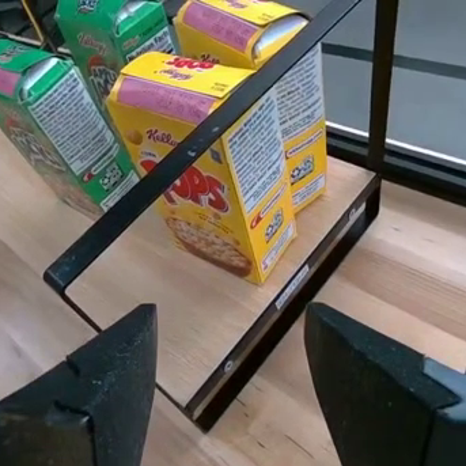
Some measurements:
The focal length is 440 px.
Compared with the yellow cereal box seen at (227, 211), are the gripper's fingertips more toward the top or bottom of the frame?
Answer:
bottom
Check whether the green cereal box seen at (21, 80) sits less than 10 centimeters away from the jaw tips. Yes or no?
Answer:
no
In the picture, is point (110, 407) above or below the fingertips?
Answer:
below
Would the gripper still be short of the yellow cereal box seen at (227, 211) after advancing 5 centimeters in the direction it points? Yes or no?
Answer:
yes
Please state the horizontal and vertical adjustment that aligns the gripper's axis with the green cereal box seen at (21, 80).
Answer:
10.5 centimeters left; 5.5 centimeters up
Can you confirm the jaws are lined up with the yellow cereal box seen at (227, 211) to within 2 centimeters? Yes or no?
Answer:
yes
